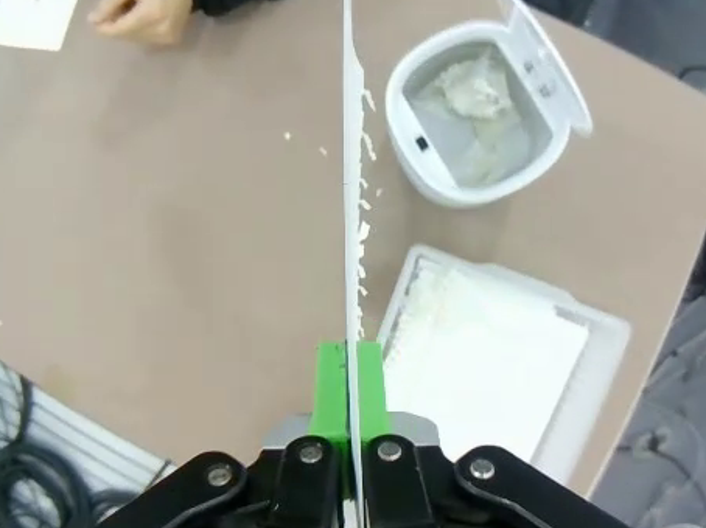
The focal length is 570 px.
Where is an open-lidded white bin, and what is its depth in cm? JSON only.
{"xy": [465, 160], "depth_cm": 51.6}
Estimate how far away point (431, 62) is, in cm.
43.8
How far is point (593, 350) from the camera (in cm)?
52.7
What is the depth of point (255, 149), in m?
0.549
